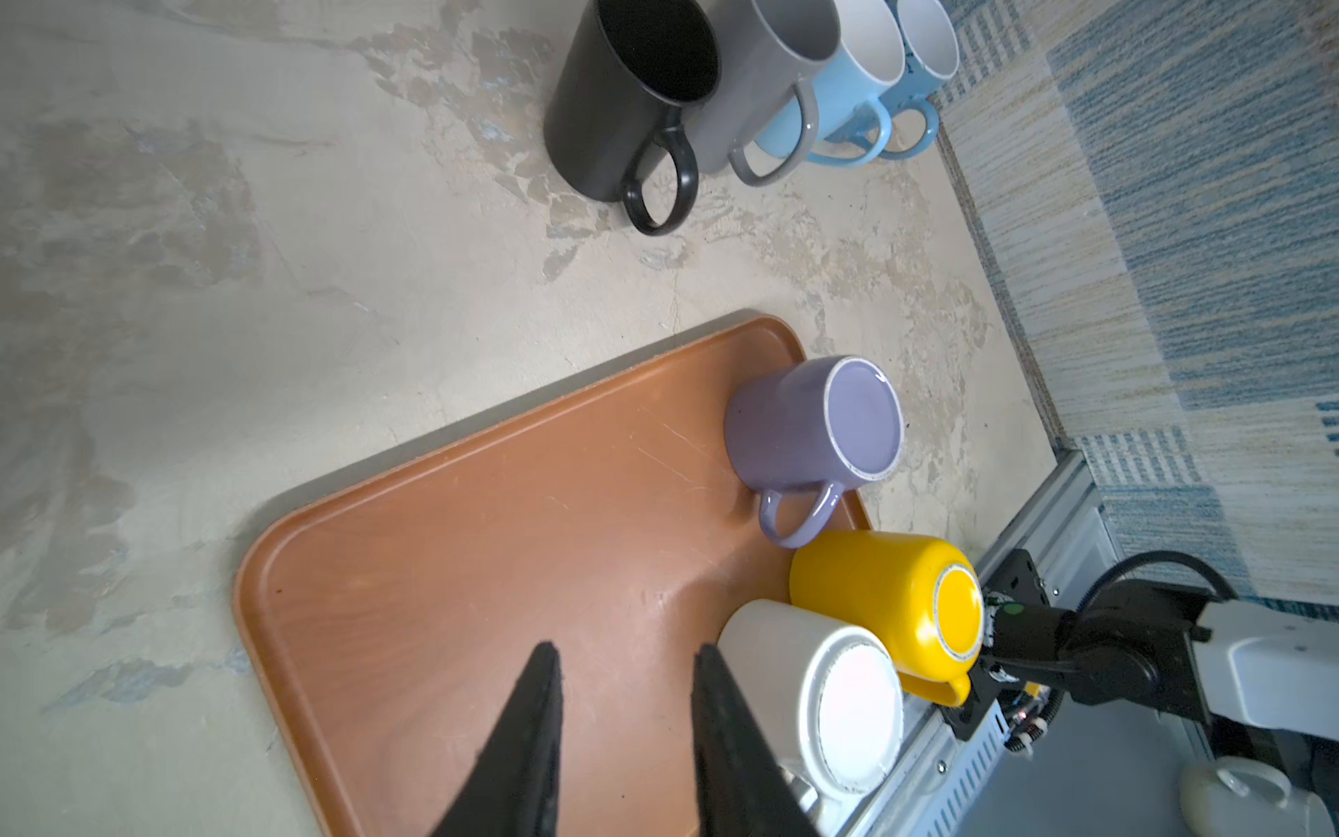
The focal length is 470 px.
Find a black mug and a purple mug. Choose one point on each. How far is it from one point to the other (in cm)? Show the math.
Black mug: at (644, 56), depth ~ 30.8 cm
Purple mug: at (811, 420), depth ~ 28.2 cm
Gap across the image ~ 24.4 cm
Depth gap = 30.8 - 28.2 = 2.6 cm
Total distance = sqrt(gap across the image**2 + depth gap**2) = sqrt(24.4**2 + 2.6**2) = 24.5 cm
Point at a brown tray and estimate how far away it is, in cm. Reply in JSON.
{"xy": [574, 527], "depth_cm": 28.4}
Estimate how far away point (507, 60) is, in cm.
32.0
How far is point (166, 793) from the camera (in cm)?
19.3
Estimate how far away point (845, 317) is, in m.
0.436
